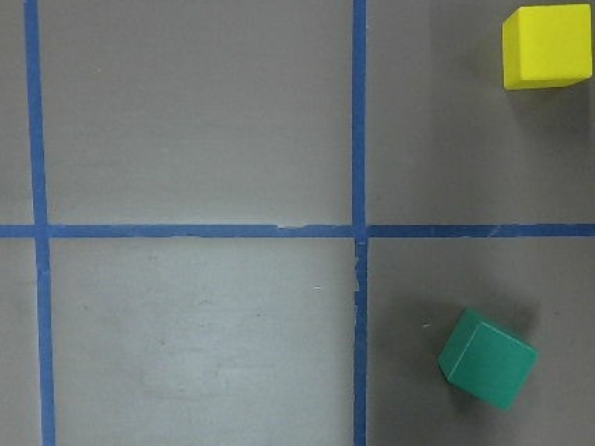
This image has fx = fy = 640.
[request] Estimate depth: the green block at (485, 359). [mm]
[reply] 450 millimetres
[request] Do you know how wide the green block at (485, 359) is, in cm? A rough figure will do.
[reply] 6 centimetres
